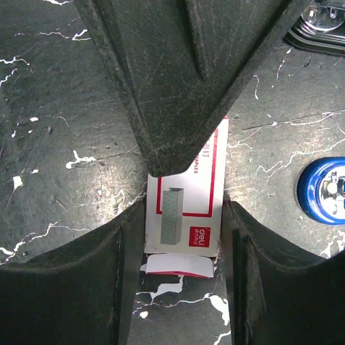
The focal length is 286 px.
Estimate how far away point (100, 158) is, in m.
0.151
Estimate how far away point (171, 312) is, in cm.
15.8
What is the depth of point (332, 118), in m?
0.158
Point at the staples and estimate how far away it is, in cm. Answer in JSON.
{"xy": [186, 204], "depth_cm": 13.8}
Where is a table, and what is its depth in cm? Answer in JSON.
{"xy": [41, 106], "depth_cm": 14.7}
